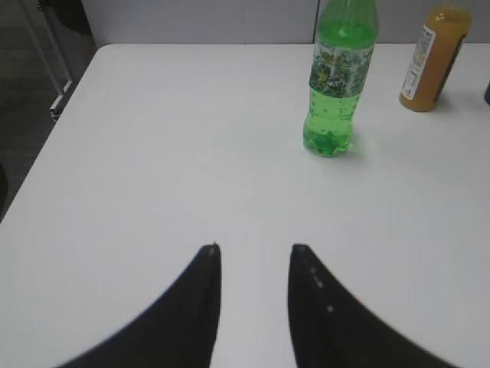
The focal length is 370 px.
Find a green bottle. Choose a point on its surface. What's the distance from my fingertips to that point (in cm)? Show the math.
Where the fingertips would meet: pixel (254, 275), depth ≈ 12.0 cm
Green bottle: pixel (347, 24), depth ≈ 37.5 cm
Ahead = object depth - fingertip depth = 37.5 - 12.0 = 25.5 cm
Right of the fingertips ≈ 9.8 cm
Down from the fingertips ≈ -18.0 cm
Straight-line distance = √(ahead² + right² + down²) = √(25.5² + 9.8² + (-18.0)²) = 32.7 cm
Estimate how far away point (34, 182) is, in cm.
45.5
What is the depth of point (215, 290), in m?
0.103
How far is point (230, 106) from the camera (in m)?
0.573
